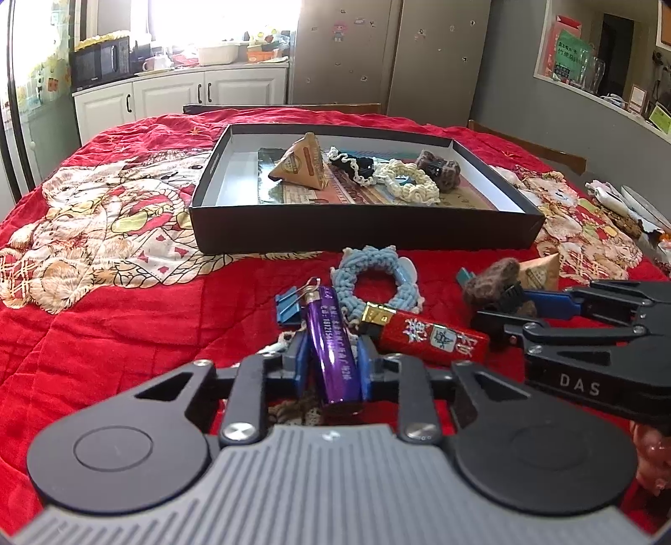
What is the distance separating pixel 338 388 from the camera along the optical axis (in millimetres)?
111

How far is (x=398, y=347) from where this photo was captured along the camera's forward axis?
0.168 metres

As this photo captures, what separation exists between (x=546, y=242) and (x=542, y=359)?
9.55 inches

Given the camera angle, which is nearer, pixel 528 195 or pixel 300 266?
pixel 300 266

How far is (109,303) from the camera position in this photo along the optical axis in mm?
174

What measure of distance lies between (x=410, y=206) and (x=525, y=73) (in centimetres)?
139.4

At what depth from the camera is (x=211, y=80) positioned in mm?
1383

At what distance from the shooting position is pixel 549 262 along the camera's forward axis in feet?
0.609

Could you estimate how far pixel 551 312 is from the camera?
0.562ft

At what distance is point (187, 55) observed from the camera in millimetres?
1418

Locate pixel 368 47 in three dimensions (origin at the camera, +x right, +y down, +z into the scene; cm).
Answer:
(15.9, -96.0, 111.5)

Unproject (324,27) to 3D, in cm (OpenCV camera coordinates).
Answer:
(-3.2, -101.1, 103.3)

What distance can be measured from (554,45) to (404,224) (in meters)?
1.351

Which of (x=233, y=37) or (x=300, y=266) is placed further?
(x=233, y=37)

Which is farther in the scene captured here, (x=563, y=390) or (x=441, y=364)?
(x=441, y=364)

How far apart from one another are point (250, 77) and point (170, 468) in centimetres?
178.2

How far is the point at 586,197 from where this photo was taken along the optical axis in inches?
16.69
